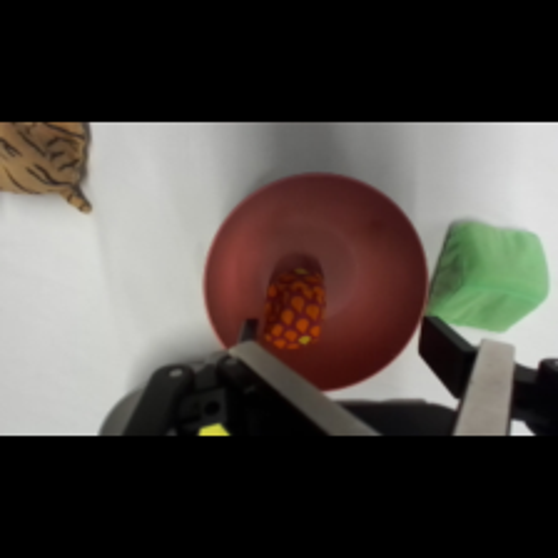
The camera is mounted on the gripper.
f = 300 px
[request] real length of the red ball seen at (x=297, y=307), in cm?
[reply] 7cm
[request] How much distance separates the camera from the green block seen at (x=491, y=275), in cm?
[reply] 24cm
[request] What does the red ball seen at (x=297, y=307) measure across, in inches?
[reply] 2in
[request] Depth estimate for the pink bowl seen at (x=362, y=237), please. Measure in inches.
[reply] 11in
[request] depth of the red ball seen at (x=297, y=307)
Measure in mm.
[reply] 250mm
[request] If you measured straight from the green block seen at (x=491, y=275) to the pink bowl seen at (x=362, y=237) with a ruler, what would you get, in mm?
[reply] 106mm
